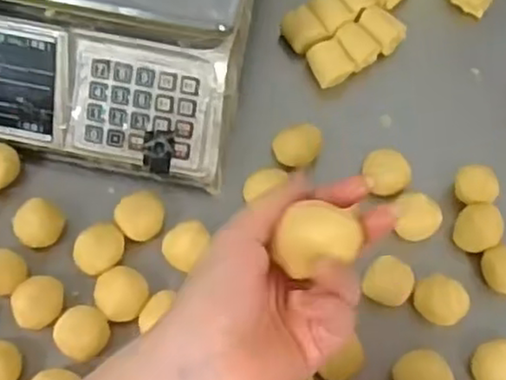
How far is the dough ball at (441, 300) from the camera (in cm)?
58.5
